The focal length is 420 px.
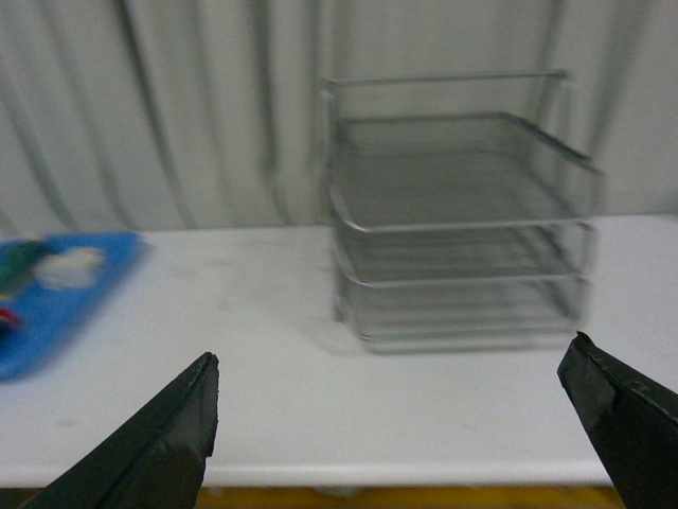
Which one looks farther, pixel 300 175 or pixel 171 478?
pixel 300 175

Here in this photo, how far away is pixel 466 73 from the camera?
0.632 meters

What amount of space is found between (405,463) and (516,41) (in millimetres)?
598

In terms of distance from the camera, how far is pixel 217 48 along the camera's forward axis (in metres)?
0.590

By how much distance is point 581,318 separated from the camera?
1.638 ft

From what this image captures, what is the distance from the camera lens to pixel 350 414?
0.416 metres

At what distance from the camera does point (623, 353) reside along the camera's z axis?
0.467m

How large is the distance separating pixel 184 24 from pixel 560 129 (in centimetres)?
57.7

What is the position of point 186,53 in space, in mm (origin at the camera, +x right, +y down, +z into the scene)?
(-223, -302, 613)

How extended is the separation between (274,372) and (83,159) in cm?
52.7

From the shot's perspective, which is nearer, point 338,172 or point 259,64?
point 338,172

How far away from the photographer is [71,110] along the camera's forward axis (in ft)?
2.156

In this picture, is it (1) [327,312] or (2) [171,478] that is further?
(1) [327,312]

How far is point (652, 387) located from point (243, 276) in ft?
1.960

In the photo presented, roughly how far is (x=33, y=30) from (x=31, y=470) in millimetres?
576

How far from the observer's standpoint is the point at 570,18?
1.918 feet

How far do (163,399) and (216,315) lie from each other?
50.2cm

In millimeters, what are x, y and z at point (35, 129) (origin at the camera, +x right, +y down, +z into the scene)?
(-493, -210, 677)

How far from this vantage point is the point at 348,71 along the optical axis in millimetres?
631

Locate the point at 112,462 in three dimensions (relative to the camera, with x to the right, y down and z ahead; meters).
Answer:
(-0.036, 0.032, 0.065)

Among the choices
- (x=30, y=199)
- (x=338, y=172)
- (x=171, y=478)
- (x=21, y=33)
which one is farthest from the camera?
(x=30, y=199)

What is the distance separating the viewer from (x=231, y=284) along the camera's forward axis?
0.622 m

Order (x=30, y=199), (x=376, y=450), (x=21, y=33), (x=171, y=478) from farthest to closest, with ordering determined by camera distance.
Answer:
(x=30, y=199) → (x=21, y=33) → (x=376, y=450) → (x=171, y=478)
